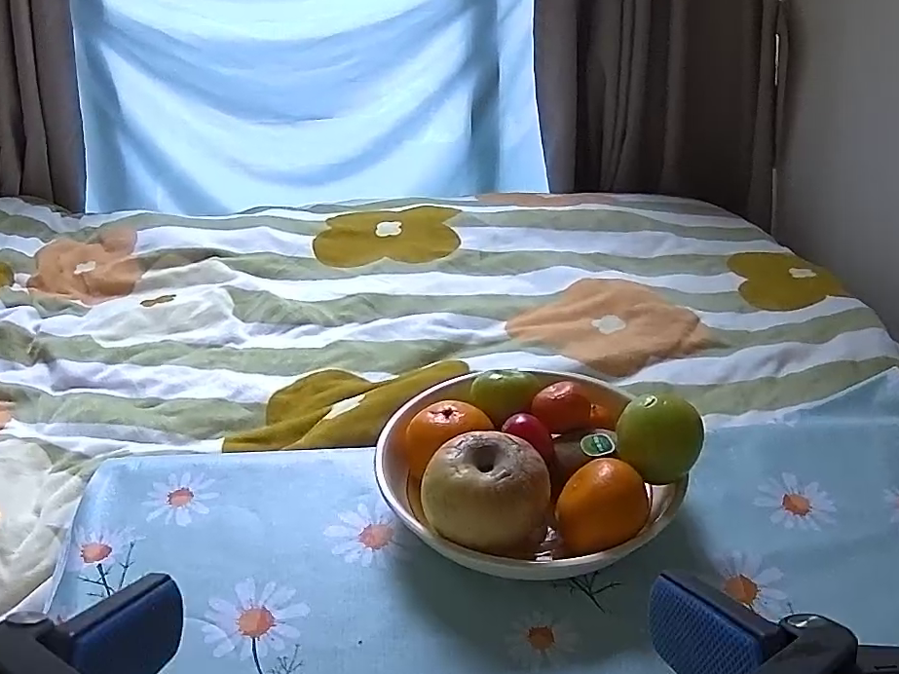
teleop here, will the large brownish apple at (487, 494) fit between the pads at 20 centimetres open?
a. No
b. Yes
b.
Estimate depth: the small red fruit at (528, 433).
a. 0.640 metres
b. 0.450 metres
b.
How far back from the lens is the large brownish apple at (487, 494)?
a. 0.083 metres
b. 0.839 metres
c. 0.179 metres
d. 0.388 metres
d.
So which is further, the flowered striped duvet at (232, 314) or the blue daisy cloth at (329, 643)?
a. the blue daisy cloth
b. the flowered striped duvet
b.
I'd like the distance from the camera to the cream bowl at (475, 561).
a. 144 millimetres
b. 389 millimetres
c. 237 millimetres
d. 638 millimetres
b.
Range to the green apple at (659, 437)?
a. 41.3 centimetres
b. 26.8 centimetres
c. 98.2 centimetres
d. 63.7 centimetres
a.
